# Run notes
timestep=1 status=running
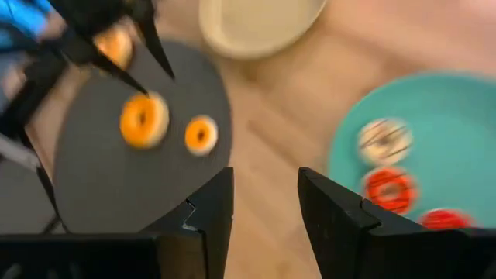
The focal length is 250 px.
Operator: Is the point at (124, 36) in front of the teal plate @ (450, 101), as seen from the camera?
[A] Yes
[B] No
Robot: B
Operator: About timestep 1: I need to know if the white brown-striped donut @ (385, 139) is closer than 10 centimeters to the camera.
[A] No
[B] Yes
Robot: A
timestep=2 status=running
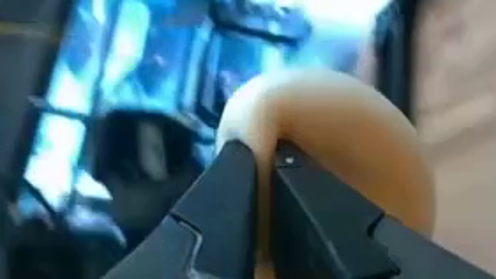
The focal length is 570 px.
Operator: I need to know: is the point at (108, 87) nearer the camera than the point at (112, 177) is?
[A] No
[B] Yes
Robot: A
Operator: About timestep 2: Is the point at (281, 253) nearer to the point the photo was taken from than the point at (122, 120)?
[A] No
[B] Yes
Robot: B
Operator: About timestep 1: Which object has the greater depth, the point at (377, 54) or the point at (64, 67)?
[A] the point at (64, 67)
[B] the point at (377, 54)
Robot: A
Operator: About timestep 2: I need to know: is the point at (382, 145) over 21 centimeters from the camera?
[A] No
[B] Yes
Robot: A
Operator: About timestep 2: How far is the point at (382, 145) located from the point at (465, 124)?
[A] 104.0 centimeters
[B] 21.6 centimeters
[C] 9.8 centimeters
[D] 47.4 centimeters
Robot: D
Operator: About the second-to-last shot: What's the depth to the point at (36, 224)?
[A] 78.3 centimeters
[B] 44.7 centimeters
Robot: B
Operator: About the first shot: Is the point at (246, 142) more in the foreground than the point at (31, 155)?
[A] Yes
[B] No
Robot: A
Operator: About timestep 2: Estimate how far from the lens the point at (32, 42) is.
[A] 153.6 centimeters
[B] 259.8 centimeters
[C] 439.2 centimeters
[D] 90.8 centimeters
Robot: C
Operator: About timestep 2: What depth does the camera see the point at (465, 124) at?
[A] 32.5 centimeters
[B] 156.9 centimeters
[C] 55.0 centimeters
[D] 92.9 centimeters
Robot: C
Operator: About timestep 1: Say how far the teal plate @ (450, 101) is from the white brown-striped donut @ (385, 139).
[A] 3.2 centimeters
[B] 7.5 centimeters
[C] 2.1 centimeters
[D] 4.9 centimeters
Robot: B
